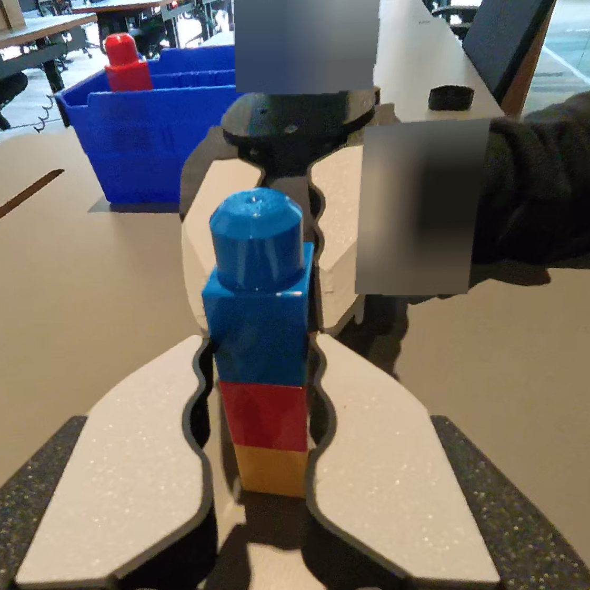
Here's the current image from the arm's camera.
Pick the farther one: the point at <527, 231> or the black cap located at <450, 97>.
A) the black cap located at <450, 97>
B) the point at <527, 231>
A) the black cap located at <450, 97>
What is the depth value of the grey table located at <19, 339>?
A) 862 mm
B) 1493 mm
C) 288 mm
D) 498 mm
C) 288 mm
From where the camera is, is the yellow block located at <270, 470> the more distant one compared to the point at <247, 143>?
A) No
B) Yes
A) No
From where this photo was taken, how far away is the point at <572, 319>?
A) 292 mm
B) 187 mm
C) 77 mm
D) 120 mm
A) 292 mm
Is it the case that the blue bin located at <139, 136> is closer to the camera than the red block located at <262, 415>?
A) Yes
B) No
B) No
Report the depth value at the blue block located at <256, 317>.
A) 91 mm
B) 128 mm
B) 128 mm
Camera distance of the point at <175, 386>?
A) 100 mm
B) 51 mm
A) 100 mm
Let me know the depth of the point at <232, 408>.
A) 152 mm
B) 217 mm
A) 152 mm
